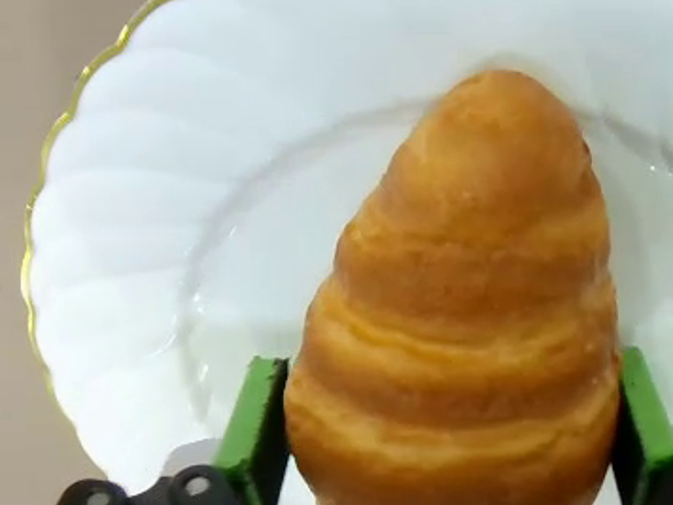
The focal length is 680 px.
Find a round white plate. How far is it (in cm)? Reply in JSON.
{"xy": [193, 150], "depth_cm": 13.3}
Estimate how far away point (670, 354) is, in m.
0.147
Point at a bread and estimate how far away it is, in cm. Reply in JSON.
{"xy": [464, 320], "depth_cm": 11.1}
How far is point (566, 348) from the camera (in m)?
0.114
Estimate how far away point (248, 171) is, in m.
0.136
